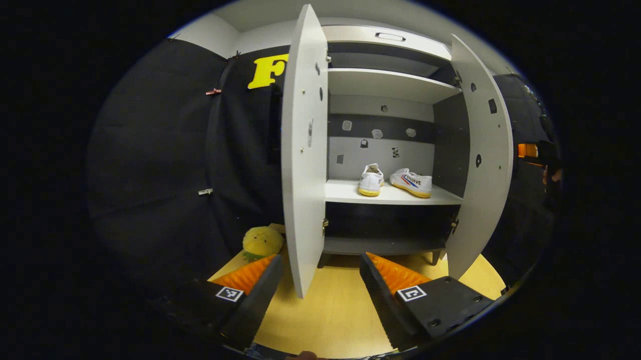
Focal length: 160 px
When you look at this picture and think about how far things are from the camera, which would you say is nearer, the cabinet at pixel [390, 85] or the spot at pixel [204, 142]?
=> Comparing how far the cabinet at pixel [390, 85] and the spot at pixel [204, 142] are from the camera, the nearer is the cabinet at pixel [390, 85].
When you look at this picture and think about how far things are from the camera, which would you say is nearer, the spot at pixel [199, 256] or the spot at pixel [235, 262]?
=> Comparing how far the spot at pixel [199, 256] and the spot at pixel [235, 262] are from the camera, the nearer is the spot at pixel [235, 262].
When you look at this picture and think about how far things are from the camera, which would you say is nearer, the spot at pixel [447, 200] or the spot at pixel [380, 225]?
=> Comparing how far the spot at pixel [447, 200] and the spot at pixel [380, 225] are from the camera, the nearer is the spot at pixel [447, 200].
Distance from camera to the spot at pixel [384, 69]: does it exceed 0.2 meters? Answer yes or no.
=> yes
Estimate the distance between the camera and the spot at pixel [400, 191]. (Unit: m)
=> The spot at pixel [400, 191] lies at roughly 0.508 meters from the camera.
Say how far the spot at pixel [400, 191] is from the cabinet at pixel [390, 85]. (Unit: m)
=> The spot at pixel [400, 191] and the cabinet at pixel [390, 85] are 0.453 meters apart.
